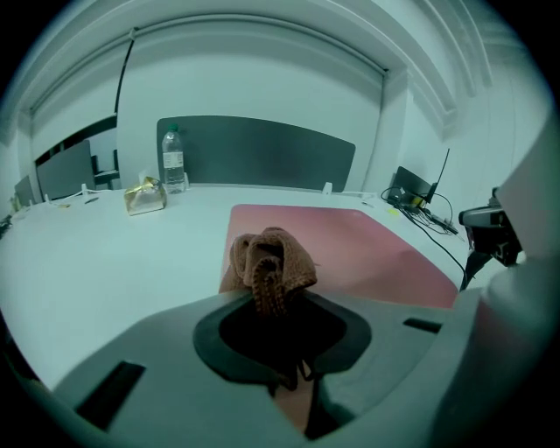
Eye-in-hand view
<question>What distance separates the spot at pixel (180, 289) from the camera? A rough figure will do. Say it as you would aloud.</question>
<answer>twelve centimetres</answer>
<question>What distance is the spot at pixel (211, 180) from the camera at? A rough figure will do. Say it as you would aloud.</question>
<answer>forty-four centimetres</answer>
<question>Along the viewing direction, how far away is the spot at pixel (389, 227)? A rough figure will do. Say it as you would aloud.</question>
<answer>thirty-six centimetres</answer>
